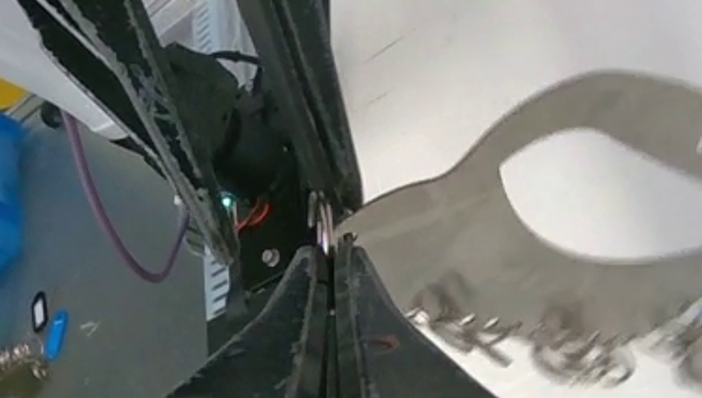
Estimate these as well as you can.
The 3D distance between pixel (205, 290) and pixel (143, 42) comes to 0.535 m.
Of pixel (143, 42) and pixel (595, 218), the more distant from the viewpoint is pixel (595, 218).
Between pixel (205, 290) and pixel (582, 38), the one lying at greater depth is pixel (205, 290).
Pixel (306, 293) lies at roughly 0.115 m from the camera.
